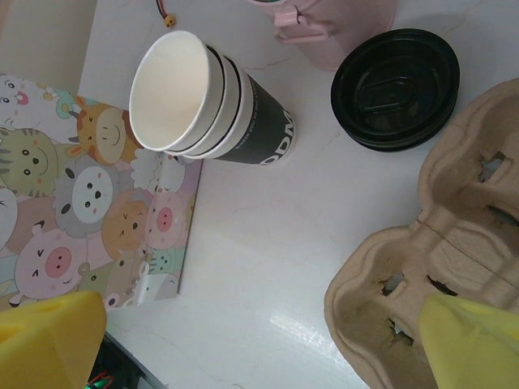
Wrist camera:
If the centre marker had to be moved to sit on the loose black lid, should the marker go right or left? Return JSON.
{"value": "right"}
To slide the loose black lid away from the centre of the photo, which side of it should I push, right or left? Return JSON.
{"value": "left"}
